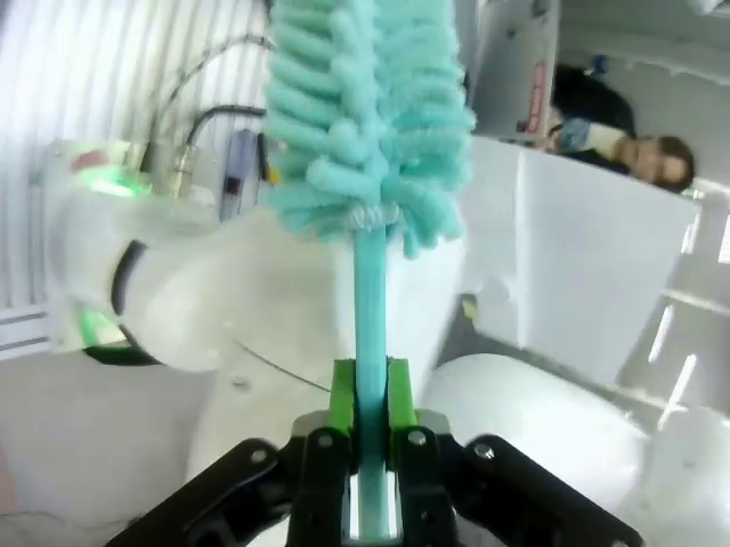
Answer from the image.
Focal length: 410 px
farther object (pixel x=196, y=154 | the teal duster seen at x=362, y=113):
pixel x=196, y=154
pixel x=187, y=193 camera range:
42.5 centimeters
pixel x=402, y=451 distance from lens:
10.7 centimeters
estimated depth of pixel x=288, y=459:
10.8 centimeters
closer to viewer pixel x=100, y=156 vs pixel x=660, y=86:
pixel x=100, y=156
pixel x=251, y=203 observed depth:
56.1 centimeters
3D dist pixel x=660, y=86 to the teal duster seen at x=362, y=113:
245.5 centimeters
